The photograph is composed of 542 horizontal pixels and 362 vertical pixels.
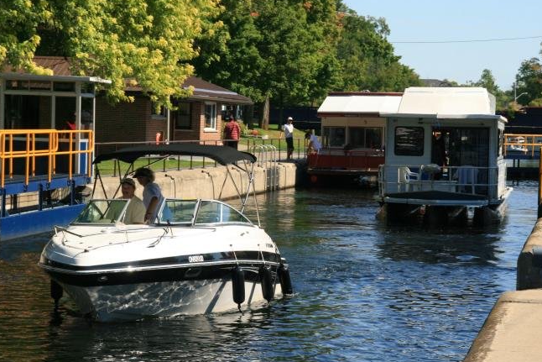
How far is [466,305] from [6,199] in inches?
466

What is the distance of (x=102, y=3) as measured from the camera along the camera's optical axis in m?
30.9

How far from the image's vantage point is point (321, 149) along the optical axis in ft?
150

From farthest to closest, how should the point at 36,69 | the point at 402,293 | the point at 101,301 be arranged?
1. the point at 36,69
2. the point at 402,293
3. the point at 101,301

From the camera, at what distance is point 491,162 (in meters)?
30.4

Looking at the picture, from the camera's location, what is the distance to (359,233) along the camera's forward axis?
27893 mm

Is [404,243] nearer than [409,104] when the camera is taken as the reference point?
Yes

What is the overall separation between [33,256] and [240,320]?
7.37 meters

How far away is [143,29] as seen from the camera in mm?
35222

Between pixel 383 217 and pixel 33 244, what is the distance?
11.4 m

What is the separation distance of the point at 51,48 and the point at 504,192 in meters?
14.3

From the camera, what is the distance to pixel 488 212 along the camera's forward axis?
2935cm

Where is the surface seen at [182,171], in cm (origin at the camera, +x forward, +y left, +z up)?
(3504, 283, 30)

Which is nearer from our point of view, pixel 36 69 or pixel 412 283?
pixel 412 283

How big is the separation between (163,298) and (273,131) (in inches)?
2552

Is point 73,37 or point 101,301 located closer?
point 101,301

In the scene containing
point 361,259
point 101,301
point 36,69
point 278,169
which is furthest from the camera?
point 278,169

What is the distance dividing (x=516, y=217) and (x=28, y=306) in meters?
20.5

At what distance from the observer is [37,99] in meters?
28.1

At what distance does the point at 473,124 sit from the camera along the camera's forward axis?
30.7 m

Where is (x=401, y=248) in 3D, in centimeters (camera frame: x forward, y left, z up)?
(2495, -298, -153)

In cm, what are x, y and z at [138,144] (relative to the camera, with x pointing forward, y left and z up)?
(3759, 454, 124)

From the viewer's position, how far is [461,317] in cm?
1618
